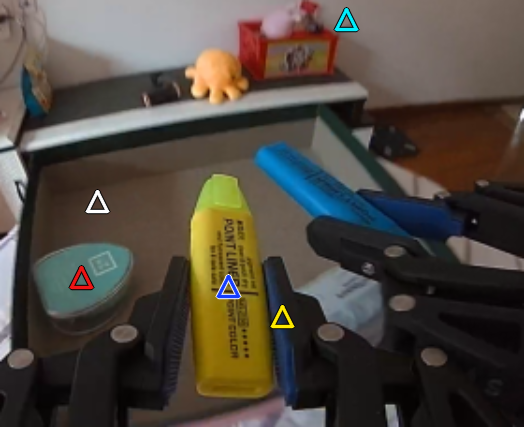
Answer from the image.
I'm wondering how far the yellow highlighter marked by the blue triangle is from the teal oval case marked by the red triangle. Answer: 0.147 m
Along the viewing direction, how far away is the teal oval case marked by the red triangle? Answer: 0.204 m
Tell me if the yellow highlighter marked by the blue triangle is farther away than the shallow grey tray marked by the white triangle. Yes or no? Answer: no
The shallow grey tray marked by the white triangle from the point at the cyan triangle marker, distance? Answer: 1.437 m
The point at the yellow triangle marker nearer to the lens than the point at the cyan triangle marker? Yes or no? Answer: yes
